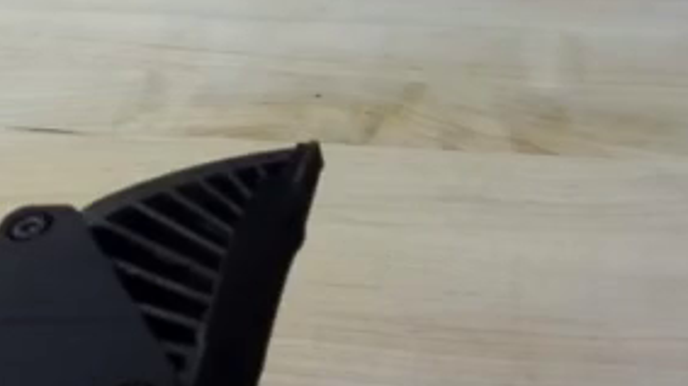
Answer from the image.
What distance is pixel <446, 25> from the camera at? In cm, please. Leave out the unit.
46.7

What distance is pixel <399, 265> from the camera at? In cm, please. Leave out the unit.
36.4

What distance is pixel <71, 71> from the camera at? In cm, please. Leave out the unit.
47.2

